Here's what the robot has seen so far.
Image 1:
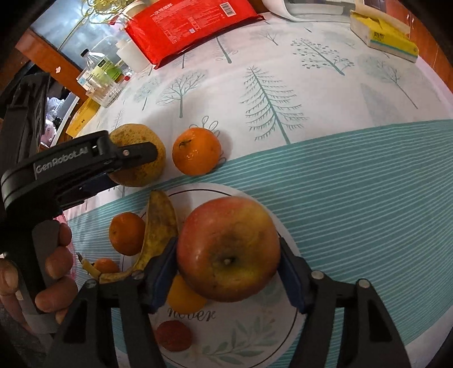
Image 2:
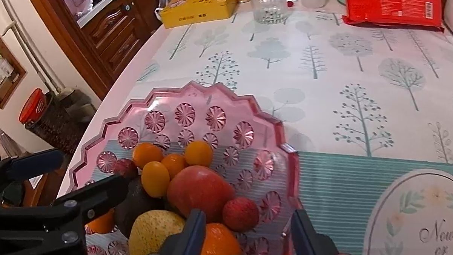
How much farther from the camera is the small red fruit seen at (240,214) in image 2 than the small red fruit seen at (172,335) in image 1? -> 8.5 cm
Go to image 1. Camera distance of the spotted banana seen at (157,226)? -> About 13.2 cm
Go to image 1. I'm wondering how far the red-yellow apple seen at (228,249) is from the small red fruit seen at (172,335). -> About 10.3 cm
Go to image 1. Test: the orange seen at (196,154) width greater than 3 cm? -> Yep
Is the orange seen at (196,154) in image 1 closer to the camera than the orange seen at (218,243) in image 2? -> Yep
